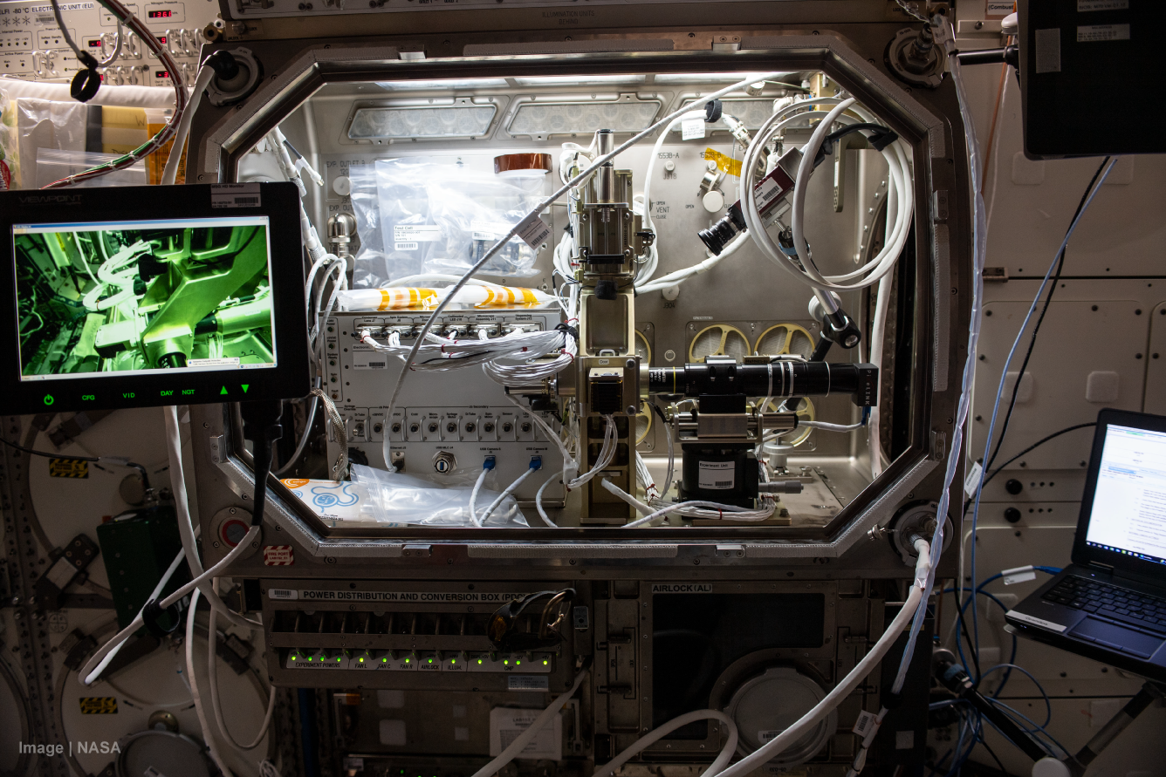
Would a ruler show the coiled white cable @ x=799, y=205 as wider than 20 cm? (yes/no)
yes
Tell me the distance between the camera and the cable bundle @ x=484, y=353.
~104.2 cm
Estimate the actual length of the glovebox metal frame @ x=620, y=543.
~98.7 cm
